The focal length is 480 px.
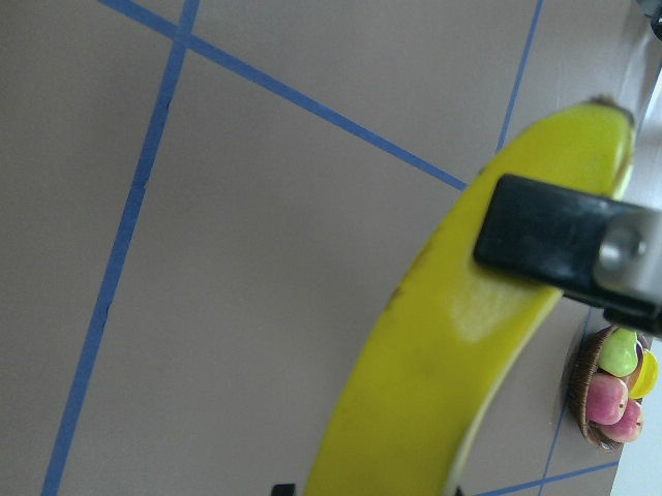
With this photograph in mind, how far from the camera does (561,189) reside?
10.7cm

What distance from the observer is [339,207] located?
43.4cm

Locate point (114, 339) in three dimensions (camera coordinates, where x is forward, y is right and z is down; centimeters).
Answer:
(32.8, -14.8, 6.1)

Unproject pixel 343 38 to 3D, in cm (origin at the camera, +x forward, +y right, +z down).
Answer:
(40.5, 1.1, -17.8)

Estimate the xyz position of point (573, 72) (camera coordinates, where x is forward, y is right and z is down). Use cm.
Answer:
(65.3, 33.1, -24.2)

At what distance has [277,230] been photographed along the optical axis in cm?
39.6

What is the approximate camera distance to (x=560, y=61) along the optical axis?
2.052 ft

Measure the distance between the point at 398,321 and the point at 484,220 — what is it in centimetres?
3.2

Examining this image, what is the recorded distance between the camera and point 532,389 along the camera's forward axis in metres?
0.736

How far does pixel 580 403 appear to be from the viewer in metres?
0.790

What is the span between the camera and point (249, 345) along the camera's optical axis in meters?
0.398

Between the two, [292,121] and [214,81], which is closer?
[214,81]

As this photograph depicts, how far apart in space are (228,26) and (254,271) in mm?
183

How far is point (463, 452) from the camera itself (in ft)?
0.368

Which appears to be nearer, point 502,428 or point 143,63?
point 143,63

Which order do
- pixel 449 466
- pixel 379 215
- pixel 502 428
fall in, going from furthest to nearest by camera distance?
1. pixel 502 428
2. pixel 379 215
3. pixel 449 466

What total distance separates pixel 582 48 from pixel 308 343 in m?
0.561

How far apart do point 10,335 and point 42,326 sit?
1.7 cm

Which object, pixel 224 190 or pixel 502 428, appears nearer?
pixel 224 190

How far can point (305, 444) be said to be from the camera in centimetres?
45.7

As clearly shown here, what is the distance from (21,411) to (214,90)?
246 mm

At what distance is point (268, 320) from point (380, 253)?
5.37 inches

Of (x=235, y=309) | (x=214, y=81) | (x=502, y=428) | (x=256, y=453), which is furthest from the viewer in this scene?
(x=502, y=428)
